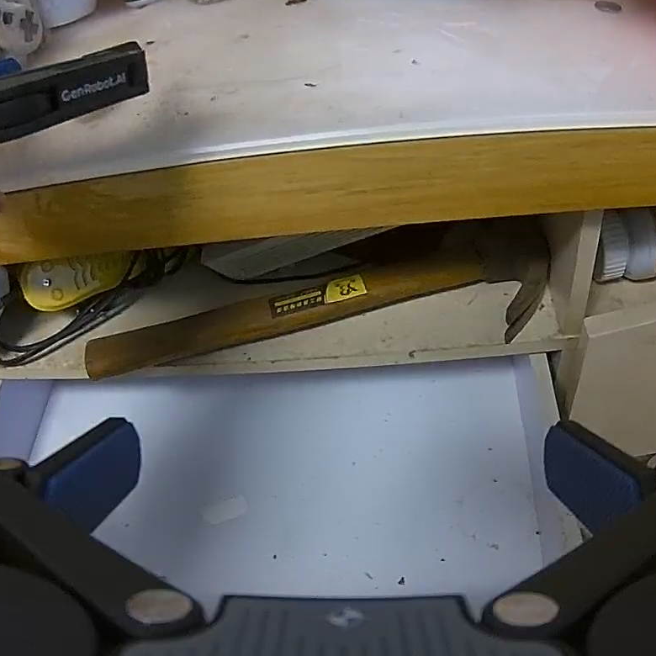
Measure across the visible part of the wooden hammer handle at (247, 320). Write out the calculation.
Real size ~ 27.6 cm
Endpoints: (85, 363), (476, 260)
Size in pixels = sqrt((476 - 85)**2 + (363 - 260)**2) = 404 px
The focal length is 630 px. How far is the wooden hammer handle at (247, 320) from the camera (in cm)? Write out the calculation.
Depth = focal length * real size / size in pixels = 630 * 27.6 / 404 = 43.0 cm
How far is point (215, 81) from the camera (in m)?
0.34
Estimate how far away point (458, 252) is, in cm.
42.4
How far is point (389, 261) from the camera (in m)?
0.43
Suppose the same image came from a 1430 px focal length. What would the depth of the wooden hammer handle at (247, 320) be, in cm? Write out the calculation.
Depth = focal length * real size / size in pixels = 1430 * 27.6 / 404 = 97.7 cm
